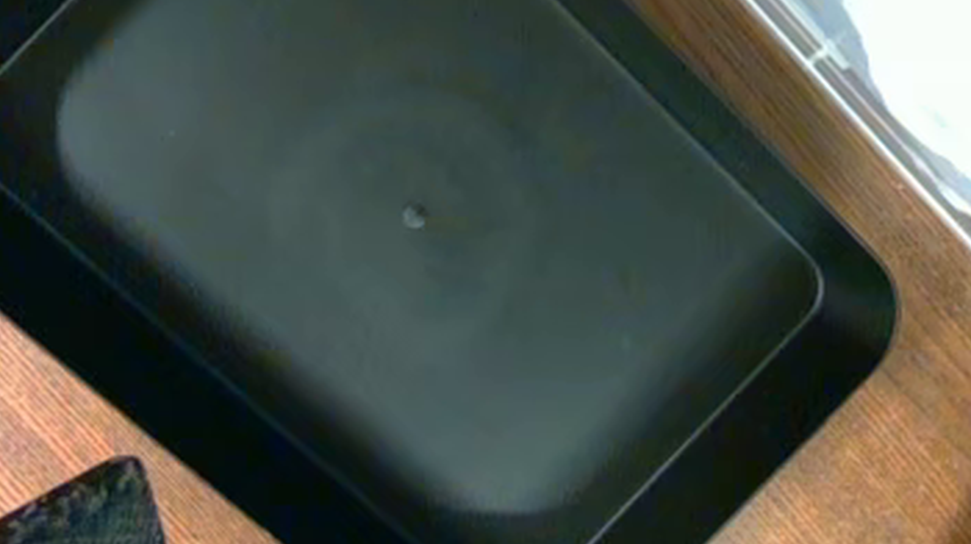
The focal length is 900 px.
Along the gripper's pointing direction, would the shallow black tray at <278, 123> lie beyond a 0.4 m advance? no
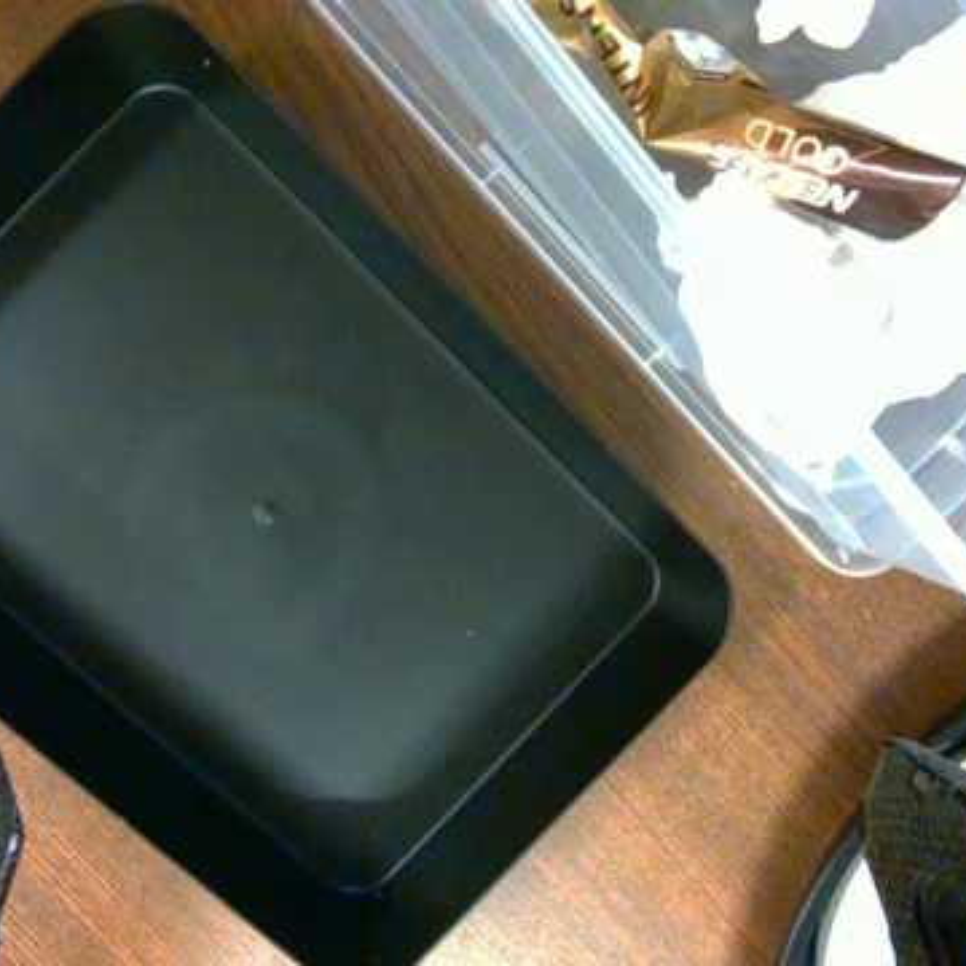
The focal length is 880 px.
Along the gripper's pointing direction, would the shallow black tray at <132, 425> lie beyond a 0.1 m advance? yes
